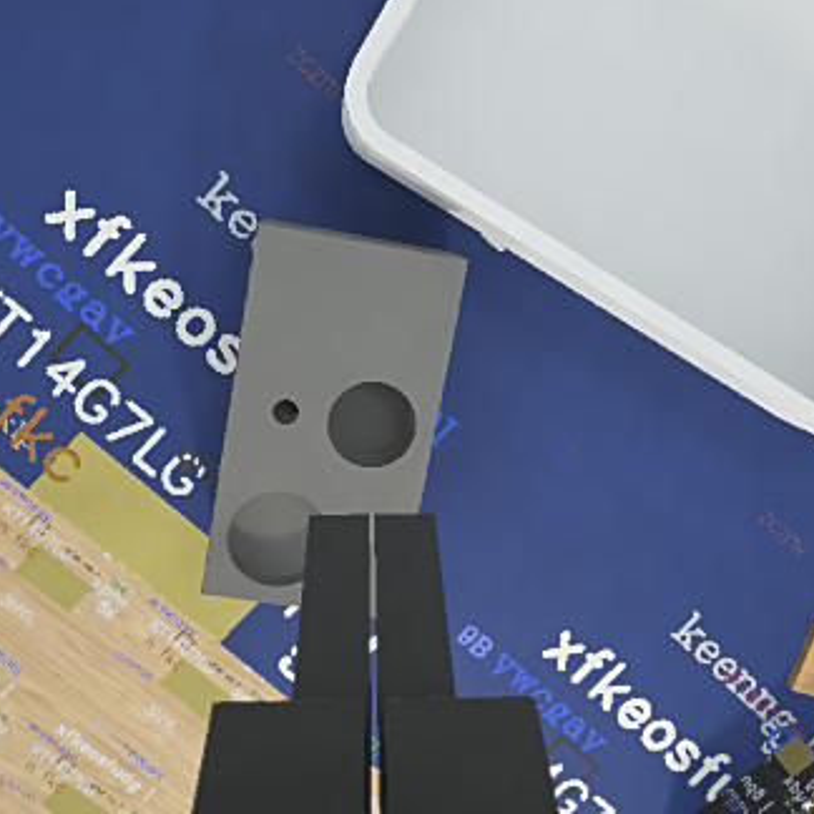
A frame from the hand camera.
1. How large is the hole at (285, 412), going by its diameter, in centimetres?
0.8
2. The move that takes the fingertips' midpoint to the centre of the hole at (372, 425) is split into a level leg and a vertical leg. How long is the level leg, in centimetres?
0.6
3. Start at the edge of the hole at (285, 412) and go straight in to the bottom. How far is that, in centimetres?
1.3
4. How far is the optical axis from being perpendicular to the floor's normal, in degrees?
75
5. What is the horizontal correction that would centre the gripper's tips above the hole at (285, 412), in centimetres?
2.2
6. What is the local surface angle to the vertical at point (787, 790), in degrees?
0
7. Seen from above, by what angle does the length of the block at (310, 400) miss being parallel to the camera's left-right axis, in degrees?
79
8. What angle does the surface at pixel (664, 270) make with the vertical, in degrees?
90
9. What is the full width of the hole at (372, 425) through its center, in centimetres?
2.9
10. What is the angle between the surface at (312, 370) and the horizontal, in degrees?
0
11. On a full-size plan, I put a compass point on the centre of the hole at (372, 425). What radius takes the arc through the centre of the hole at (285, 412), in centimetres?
2.8
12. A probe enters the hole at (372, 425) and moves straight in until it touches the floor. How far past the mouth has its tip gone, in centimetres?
2.0
